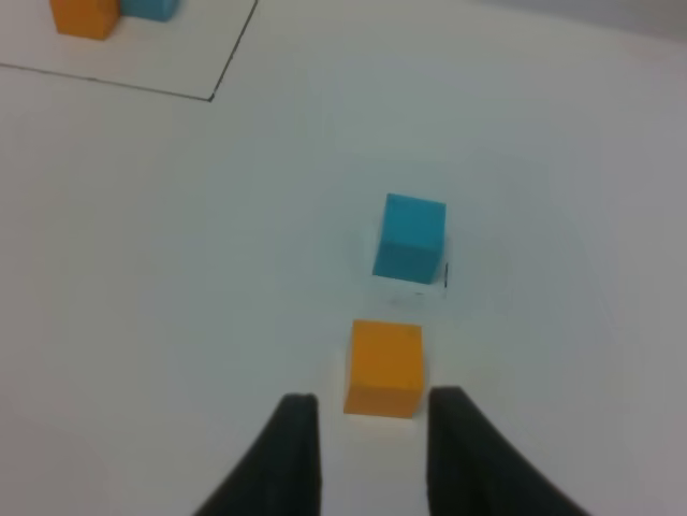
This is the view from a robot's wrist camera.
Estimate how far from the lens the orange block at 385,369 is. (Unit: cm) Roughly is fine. 35 cm.
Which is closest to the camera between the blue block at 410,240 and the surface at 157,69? The blue block at 410,240.
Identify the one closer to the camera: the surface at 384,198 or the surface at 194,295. The surface at 194,295.
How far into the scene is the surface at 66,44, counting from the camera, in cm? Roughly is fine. 55 cm.
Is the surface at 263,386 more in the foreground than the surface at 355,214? Yep.
